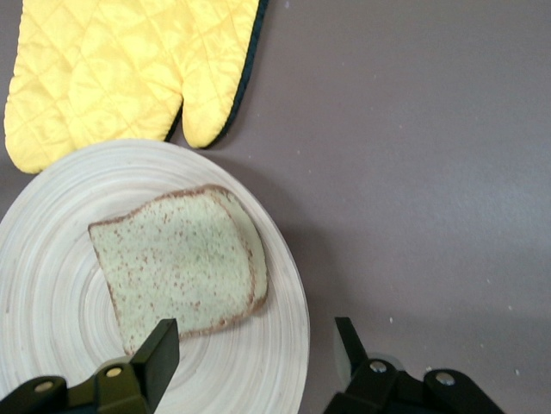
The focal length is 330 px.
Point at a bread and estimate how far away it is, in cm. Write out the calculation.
Pixel: (171, 267)
Opposite edges: (162, 195), (204, 333)
Span in the image = √((204 − 162)² + (333 − 195)²) = 144 px
Physical span ≈ 11.3 cm
Distance from the camera = focal length × physical span / span in the image = 330 × 11.3 / 144 = 25.9 cm
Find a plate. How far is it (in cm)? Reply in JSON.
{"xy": [52, 259], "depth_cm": 29.9}
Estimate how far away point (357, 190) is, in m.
0.266
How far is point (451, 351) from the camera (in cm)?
24.4
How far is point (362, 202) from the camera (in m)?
0.265
